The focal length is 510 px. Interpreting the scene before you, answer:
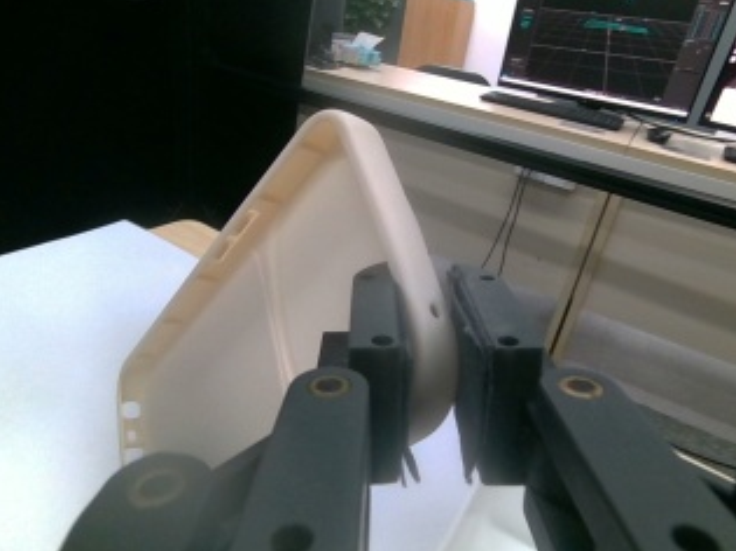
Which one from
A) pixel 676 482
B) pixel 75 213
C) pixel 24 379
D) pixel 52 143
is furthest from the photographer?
pixel 75 213

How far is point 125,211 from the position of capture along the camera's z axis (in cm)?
144.3

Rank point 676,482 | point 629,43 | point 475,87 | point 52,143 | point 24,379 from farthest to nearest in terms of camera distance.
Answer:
point 475,87, point 629,43, point 52,143, point 24,379, point 676,482

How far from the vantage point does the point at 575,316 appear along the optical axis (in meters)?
1.538

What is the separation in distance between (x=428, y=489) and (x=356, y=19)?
210.2 centimetres

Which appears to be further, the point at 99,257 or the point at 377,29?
the point at 377,29

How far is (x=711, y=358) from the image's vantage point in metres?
1.384

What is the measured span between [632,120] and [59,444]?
1736 mm

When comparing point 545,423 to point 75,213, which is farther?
point 75,213

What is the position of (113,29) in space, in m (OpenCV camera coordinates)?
(-0.609, -0.591, 1.218)

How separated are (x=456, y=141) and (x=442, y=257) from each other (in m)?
0.614

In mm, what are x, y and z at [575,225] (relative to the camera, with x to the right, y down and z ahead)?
(594, -143, 1435)

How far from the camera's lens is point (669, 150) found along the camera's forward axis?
1.294 meters

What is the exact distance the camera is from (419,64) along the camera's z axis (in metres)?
2.339

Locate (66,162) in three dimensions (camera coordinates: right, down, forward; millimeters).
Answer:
(-731, -275, 1239)

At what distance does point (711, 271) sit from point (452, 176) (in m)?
0.754

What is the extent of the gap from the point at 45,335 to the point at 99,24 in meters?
1.020

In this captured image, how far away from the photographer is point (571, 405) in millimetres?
66

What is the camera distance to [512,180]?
58.18 inches

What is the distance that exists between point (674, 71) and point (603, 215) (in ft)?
1.658

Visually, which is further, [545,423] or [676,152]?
[676,152]

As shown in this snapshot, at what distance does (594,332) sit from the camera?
65.06 inches

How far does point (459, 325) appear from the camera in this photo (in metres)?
0.092
